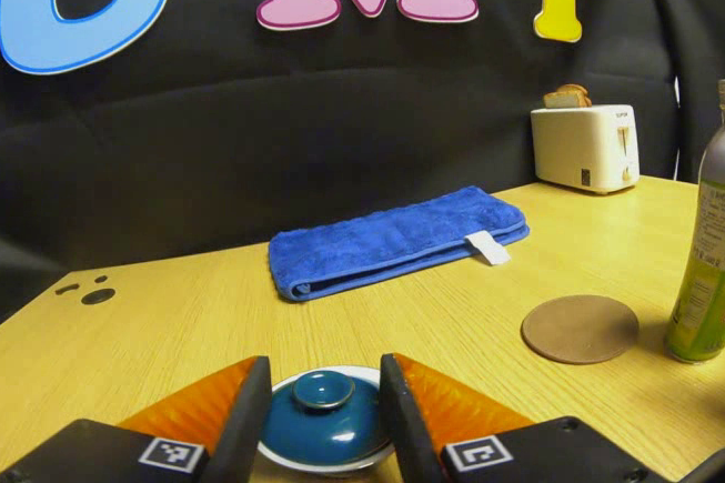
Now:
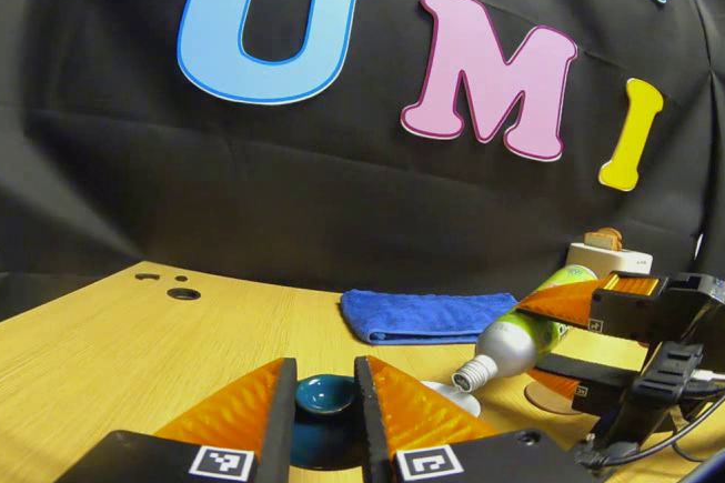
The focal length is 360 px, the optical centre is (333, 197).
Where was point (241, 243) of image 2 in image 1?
[142, 220]
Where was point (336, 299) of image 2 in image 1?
[265, 251]
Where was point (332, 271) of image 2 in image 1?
[257, 216]
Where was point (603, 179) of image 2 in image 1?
[541, 32]
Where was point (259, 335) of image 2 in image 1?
[165, 325]
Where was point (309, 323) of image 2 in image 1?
[227, 293]
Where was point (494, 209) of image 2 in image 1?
[418, 92]
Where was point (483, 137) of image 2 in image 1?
[370, 10]
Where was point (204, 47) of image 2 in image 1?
[23, 31]
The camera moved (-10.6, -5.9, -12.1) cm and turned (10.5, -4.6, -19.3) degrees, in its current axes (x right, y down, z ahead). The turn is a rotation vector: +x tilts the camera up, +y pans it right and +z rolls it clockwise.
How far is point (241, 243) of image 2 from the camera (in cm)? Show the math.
Same point in image 1: (142, 220)
Lens distortion: too large to triangulate
Depth ≈ 66.7 cm
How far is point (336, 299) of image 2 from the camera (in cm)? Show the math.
Same point in image 1: (265, 251)
Lens distortion: too large to triangulate
Depth ≈ 66.8 cm
